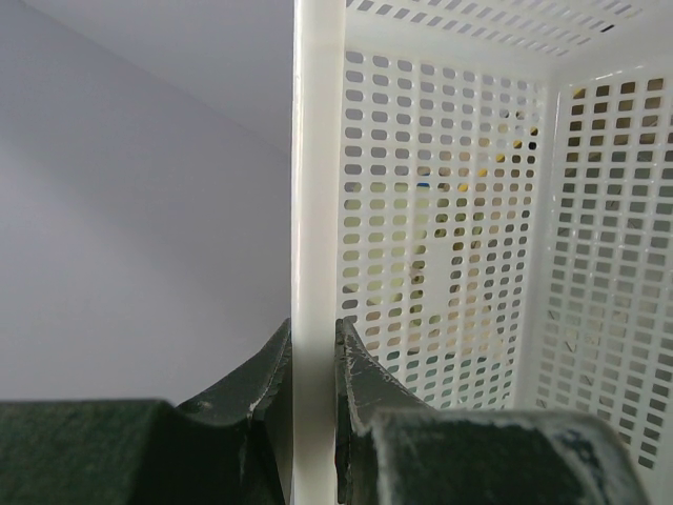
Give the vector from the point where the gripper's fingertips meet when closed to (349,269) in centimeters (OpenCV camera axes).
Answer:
(1.3, -1.7, 8.0)

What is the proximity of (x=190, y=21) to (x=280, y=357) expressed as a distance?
68.4 cm

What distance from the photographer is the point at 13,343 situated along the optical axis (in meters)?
0.523

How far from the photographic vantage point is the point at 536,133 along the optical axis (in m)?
0.292

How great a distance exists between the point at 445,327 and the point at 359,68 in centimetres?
16.7

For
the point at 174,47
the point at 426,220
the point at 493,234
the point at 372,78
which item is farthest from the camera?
the point at 174,47

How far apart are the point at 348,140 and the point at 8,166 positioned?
595 mm

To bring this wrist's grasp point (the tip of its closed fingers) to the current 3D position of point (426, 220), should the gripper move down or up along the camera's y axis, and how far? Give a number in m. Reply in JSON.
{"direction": "up", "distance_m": 0.047}

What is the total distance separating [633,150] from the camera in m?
0.242

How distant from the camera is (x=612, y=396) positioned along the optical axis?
25.9cm

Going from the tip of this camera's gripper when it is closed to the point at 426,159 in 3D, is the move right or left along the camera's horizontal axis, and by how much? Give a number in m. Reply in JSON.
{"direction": "right", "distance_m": 0.059}

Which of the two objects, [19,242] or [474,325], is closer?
[474,325]

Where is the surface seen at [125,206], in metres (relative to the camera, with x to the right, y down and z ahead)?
(-0.346, -0.079, 0.649)

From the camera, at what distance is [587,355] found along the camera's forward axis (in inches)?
10.83

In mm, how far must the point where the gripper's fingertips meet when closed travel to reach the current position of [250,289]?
608

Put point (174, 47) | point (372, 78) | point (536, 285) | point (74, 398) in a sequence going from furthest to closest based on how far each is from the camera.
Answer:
point (174, 47)
point (74, 398)
point (536, 285)
point (372, 78)

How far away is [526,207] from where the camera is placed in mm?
288

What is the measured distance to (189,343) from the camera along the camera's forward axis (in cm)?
64.8

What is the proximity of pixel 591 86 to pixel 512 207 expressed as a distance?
0.089 meters

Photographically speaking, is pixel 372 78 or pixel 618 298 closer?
pixel 372 78

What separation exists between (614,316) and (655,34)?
0.536ft

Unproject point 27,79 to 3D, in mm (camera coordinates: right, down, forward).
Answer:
(-475, -267, 612)

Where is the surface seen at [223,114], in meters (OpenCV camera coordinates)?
(-0.231, -0.276, 0.793)

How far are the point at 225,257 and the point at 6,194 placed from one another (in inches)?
12.56

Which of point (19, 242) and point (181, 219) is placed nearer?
point (19, 242)

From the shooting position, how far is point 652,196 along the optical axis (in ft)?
0.774

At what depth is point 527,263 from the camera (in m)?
0.297
